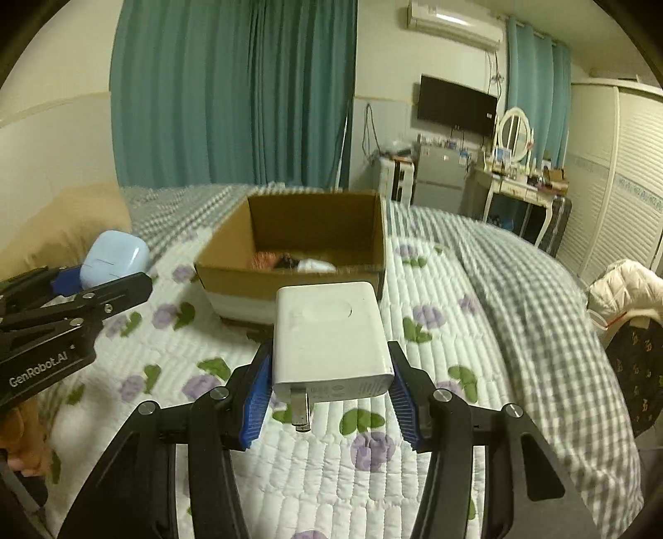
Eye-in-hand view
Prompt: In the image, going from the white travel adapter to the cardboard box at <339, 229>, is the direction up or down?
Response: up

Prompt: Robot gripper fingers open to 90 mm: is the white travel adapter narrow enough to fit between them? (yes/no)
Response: Yes

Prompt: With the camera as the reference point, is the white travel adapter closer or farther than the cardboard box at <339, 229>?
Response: closer

